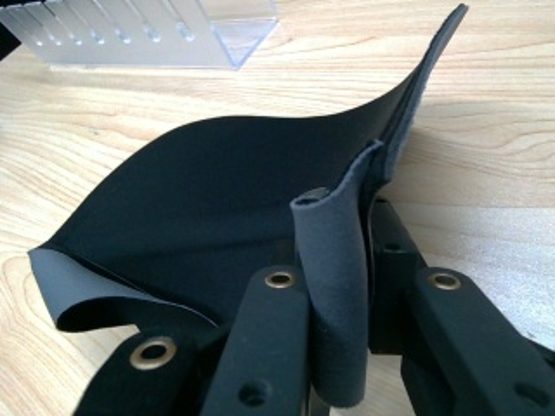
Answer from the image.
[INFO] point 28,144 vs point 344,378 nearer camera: point 344,378
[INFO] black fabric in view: yes
